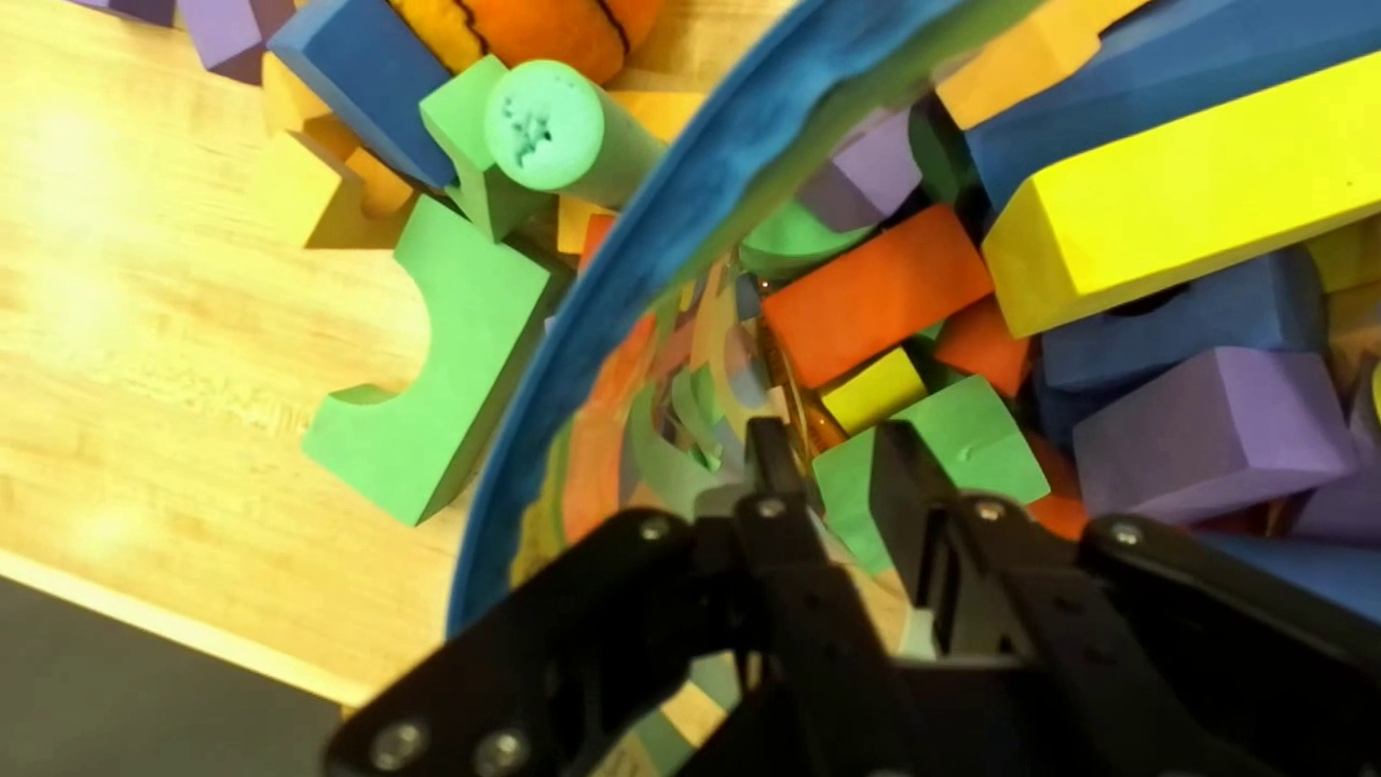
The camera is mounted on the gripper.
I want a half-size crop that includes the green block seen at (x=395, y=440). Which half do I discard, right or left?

right

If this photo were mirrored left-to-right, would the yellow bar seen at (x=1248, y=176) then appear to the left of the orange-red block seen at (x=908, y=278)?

yes

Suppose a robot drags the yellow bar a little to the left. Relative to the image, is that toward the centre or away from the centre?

toward the centre

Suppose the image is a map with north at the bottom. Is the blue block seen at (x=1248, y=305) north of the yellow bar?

yes

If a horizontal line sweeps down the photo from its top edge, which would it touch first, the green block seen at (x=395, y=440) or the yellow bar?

the yellow bar

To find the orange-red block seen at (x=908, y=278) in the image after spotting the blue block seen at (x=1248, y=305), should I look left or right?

left

